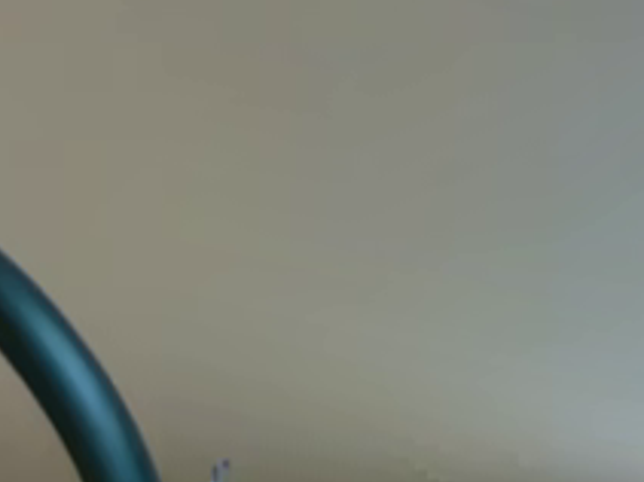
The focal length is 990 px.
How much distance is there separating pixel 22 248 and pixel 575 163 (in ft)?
1.07

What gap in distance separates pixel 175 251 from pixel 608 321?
28.2 cm

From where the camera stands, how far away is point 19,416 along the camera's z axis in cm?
76.6

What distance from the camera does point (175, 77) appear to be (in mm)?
501

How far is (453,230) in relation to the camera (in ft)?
1.97

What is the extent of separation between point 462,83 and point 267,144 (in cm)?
10.7

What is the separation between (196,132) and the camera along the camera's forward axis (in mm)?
530

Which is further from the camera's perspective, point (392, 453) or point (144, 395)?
point (392, 453)

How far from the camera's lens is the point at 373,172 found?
55.8cm

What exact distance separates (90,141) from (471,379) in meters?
0.33

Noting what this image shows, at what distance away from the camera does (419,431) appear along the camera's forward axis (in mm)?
777

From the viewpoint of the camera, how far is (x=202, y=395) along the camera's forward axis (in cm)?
73.4

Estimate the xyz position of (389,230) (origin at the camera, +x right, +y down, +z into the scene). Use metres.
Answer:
(0.037, -0.007, 0.598)

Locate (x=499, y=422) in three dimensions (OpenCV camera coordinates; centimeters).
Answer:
(12.7, 13.3, 76.6)

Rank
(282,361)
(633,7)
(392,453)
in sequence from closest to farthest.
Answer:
1. (633,7)
2. (282,361)
3. (392,453)

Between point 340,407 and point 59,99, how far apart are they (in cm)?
34.6

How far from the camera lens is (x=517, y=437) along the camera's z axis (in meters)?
0.79

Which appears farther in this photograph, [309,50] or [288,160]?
[288,160]

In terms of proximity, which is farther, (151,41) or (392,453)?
(392,453)

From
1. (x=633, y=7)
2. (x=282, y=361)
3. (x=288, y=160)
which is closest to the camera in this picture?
(x=633, y=7)

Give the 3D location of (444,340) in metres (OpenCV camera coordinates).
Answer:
(0.078, 0.066, 0.685)

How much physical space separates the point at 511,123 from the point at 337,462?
0.38 m

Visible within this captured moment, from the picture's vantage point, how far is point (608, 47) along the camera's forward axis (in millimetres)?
498
